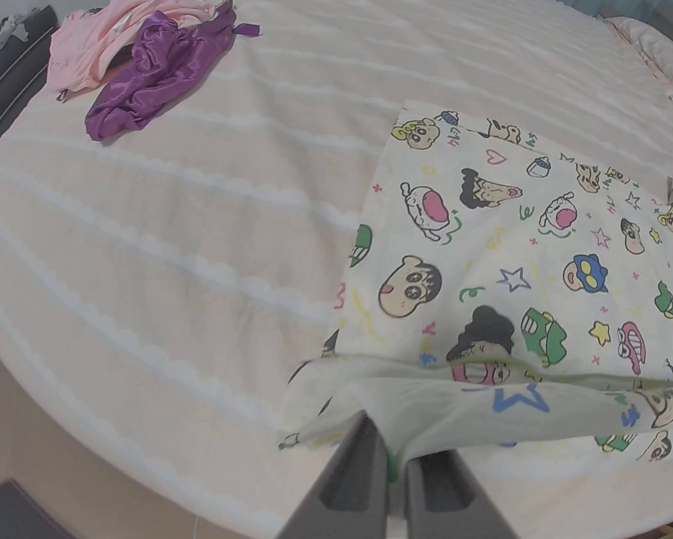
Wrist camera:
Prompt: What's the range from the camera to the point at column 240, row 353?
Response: ~189 mm

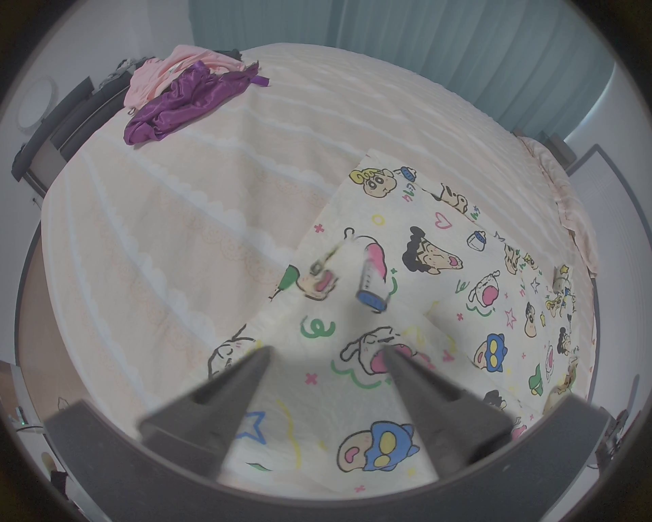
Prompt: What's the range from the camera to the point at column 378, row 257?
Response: ~136 mm

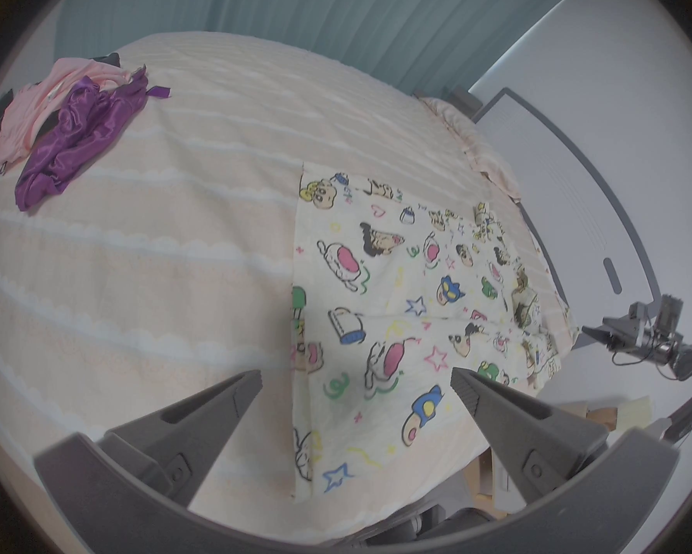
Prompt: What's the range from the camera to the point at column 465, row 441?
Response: ~171 mm

